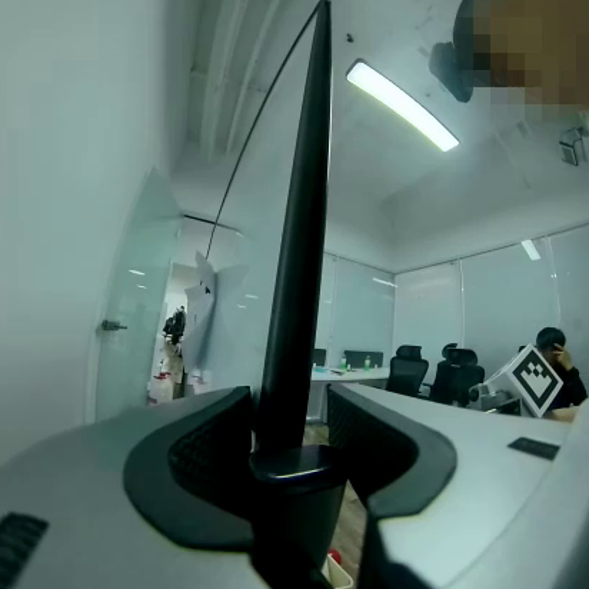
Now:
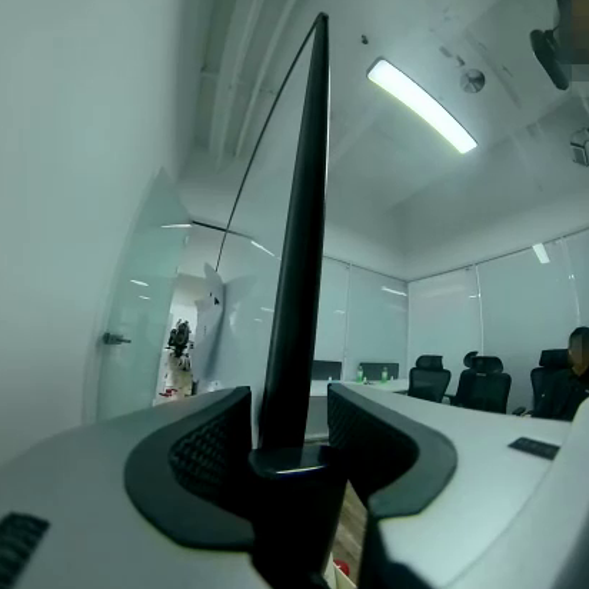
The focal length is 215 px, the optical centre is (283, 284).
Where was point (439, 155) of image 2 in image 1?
[423, 152]
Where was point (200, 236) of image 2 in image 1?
[191, 229]
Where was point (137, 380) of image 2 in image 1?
[134, 365]
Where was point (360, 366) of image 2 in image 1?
[344, 354]
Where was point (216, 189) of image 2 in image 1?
[207, 184]
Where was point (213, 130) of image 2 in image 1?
[204, 126]
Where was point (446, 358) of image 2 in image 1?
[425, 348]
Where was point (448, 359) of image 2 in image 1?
[426, 350]
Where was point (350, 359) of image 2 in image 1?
[335, 347]
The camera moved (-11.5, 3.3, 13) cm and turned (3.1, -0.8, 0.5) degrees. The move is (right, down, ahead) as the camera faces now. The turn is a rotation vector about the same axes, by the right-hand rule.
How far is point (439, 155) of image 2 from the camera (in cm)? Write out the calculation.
Match in image 1: (423, 152)
Lens distortion: too large to triangulate
Depth by eye ≈ 218.2 cm
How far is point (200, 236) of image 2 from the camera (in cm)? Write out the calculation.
Match in image 1: (191, 229)
Lens distortion: small
Corrected for the turn = (191, 229) rotated by (-3.1, 0.8, -0.5) degrees = (195, 242)
Disparity in y = 242 - 236 = 6 px, too small to triangulate
Depth by eye ≈ 248.8 cm
